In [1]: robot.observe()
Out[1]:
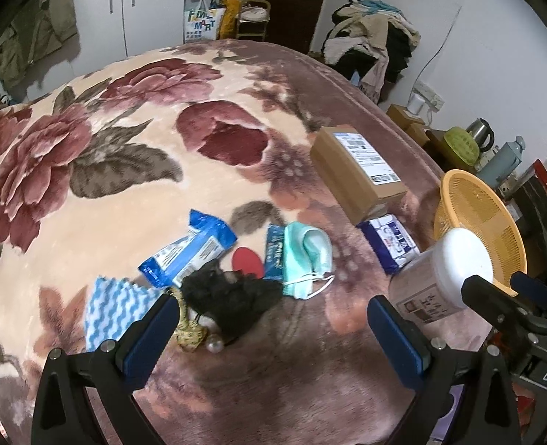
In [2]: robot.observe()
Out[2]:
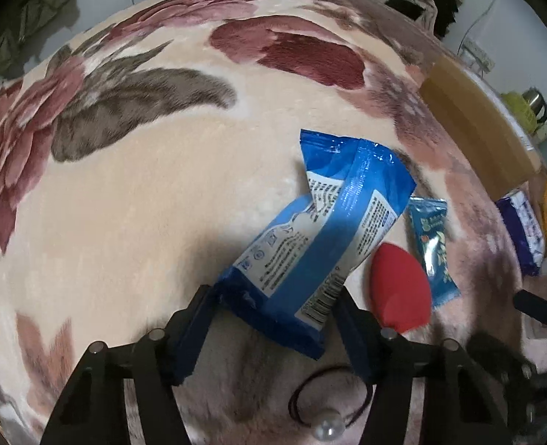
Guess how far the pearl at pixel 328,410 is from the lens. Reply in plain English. Its depth is about 106 mm.
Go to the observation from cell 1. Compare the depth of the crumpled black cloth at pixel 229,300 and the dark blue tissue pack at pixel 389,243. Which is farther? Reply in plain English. The dark blue tissue pack is deeper.
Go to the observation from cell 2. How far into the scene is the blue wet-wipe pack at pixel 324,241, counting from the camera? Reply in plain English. It's about 103 mm away.
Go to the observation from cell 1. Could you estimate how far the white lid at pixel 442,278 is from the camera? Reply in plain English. I'd say 195 mm.
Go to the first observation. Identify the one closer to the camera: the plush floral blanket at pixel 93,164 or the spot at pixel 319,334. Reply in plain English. The spot at pixel 319,334 is nearer.
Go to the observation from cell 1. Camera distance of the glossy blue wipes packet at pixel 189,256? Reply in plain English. Roughly 248 mm.
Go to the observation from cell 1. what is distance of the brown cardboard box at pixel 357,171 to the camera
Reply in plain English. Depth: 330 mm.
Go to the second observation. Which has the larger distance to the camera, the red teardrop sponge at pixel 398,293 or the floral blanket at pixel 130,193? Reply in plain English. Probably the floral blanket.
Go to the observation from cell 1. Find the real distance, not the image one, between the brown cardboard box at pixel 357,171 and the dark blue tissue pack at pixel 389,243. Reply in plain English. I get 124 mm.
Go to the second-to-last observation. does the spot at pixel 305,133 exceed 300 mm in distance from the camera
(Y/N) Y
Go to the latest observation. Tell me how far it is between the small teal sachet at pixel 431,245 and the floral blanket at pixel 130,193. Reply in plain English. My estimate is 221 mm.
